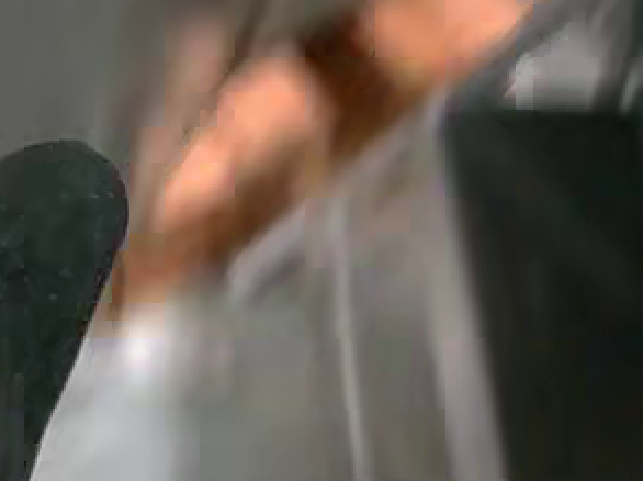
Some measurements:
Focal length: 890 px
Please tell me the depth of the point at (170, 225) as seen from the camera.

35 inches

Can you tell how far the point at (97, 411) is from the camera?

32 inches

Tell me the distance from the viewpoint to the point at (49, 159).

4 inches

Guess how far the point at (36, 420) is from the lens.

3 inches

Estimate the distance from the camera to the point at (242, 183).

34 inches

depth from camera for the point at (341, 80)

34 inches

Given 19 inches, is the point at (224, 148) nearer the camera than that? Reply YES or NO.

NO

